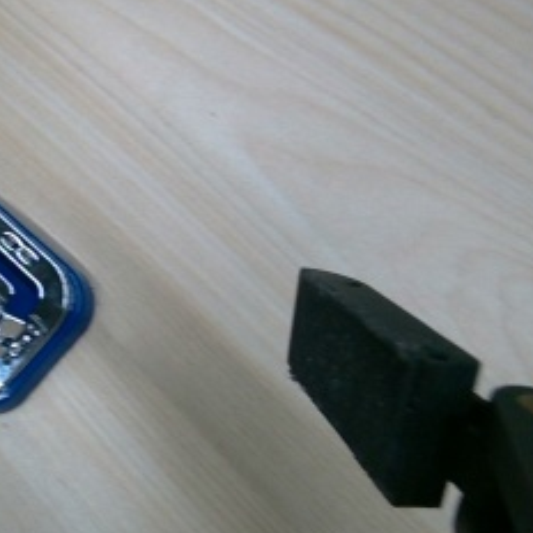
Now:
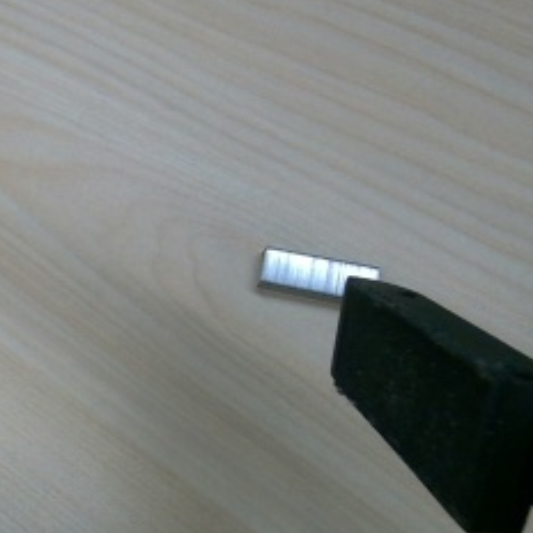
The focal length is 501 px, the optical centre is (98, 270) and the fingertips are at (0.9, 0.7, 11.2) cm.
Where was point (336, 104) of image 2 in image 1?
out of view
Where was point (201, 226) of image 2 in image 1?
[518, 265]
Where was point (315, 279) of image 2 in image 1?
out of view
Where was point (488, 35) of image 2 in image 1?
out of view
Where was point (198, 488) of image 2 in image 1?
out of view
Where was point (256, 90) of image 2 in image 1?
out of view
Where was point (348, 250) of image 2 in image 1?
out of view
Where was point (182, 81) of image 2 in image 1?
[513, 85]
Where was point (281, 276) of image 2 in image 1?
out of view
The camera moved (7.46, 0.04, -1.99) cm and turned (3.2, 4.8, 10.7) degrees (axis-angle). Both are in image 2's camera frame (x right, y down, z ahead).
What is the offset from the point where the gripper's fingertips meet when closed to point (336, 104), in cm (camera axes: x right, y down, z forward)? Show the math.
Match in image 1: out of view, so can't triangulate
Depth ≈ 18.2 cm
Right of the camera = (x - centre x) × depth / focal length = (336 - 98) × 18.2 / 501 = 8.6 cm
Down from the camera = (y - centre y) × depth / focal length = (104 - 270) × 18.2 / 501 = -6.0 cm
From the fingertips = (right, down, depth) - fingertips = (8.6, -6.0, 18.2) - (0.9, 0.7, 11.2) = (7.7, -6.7, 7.0) cm
Would the fingertips close on that exact spot? no
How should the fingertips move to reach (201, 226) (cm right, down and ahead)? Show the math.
Match in image 1: (518, 265)
Lens distortion: small
With the camera's turn undone = (518, 265) rotated by (-3.2, -4.8, -10.7) degrees = (445, 223)
Disparity in x = 445 - 201 = 244 px
Pixels from centre = 445 - 98 = 347 px
Depth = (focal length × move right - pixels from centre × move ahead) / disparity = (501 × 7.46 - 347 × (-1.99)) / 244 = (3737.46 - (-690.53)) / 244 = 4427.99 / 244 = 18.1 cm
Right of the camera = (x - centre x) × depth / focal length = (201 - 98) × 18.1 / 501 = 3.7 cm
Down from the camera = (y - centre y) × depth / focal length = (226 - 270) × 18.1 / 501 = -1.6 cm
From the fingertips = (right, down, depth) - fingertips = (3.7, -1.6, 18.1) - (0.9, 0.7, 11.2) = (2.8, -2.3, 6.9) cm
Would the fingertips close on that exact spot? no
